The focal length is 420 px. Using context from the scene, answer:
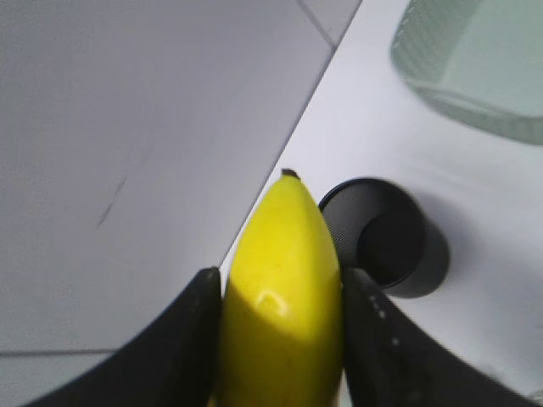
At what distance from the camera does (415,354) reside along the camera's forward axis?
0.252 ft

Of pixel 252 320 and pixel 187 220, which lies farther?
pixel 187 220

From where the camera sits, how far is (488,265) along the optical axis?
0.333 metres

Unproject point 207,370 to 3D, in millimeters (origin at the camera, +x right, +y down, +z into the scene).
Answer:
(-15, 43, 99)

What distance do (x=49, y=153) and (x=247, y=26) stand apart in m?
0.197

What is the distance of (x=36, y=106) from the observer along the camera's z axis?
0.887 feet

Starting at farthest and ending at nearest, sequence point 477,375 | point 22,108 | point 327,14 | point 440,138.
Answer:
point 327,14, point 440,138, point 22,108, point 477,375

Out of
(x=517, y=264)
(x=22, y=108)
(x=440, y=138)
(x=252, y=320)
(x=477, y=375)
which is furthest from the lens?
(x=440, y=138)

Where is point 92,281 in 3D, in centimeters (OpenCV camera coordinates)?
(-15.0, 7.8, 35.3)

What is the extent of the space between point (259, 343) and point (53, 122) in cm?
24.9

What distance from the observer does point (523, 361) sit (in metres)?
0.304

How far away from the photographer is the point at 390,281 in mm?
357

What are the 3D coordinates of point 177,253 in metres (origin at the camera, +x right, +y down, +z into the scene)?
(-0.093, 0.064, 0.414)

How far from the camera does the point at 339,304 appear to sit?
105 mm

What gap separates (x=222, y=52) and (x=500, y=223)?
0.271 metres

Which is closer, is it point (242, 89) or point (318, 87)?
point (242, 89)

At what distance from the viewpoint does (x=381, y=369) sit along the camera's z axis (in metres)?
0.081

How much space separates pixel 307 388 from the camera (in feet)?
0.298

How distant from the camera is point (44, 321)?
1.096ft

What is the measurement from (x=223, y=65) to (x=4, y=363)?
29.6cm

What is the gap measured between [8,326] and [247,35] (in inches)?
11.99

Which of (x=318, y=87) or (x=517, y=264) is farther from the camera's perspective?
(x=318, y=87)

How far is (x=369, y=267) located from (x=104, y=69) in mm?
267
